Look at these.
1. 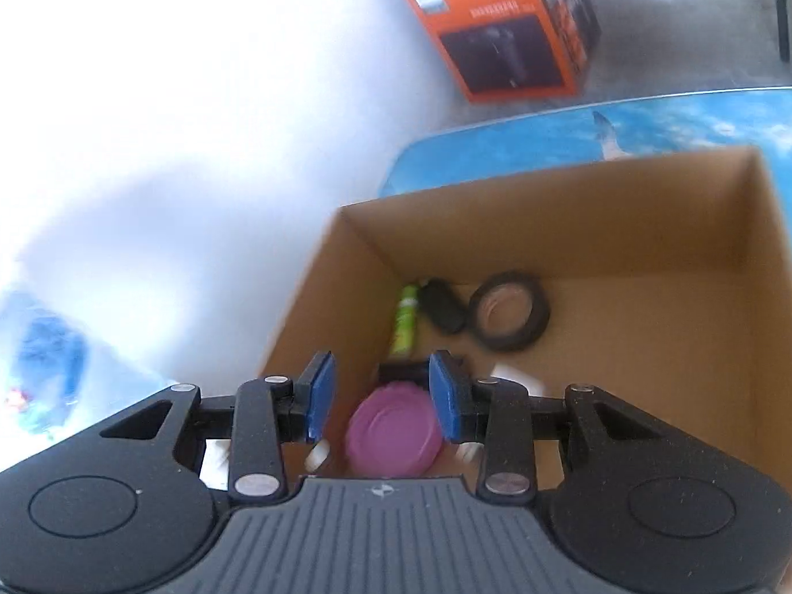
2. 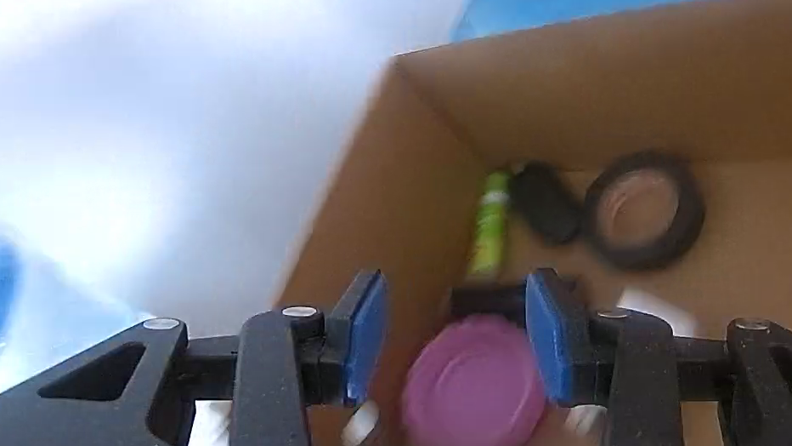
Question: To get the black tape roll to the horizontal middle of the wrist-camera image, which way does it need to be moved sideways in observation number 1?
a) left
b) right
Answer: a)

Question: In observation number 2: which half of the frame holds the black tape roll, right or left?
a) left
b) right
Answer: b)

